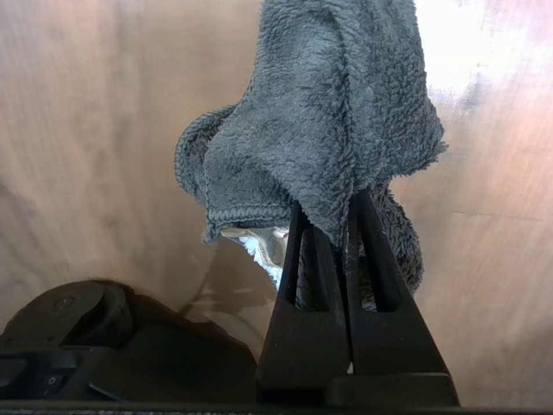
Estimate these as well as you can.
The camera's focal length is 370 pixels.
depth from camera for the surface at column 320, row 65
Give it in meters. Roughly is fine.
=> Somewhere near 0.11 m.
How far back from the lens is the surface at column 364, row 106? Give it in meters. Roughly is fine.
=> 0.11 m, roughly.
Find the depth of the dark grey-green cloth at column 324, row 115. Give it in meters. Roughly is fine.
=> Looks like 0.11 m.
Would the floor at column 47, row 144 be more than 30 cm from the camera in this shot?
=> Yes
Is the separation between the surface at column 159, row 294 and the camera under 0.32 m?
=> No
